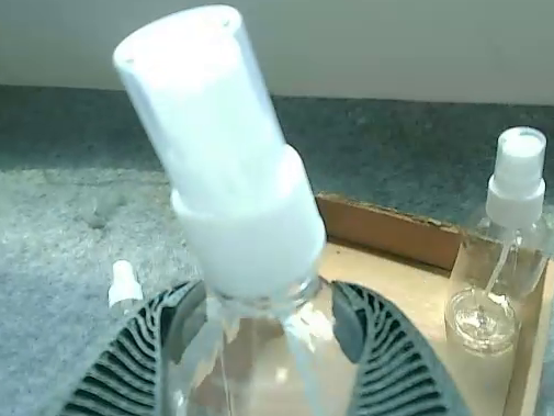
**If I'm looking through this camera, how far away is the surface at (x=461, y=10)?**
37.0 cm.

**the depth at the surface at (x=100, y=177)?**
44.2 cm.

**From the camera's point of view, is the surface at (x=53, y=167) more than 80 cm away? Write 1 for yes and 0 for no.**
0

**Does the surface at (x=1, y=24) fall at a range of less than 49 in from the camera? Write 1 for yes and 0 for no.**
1

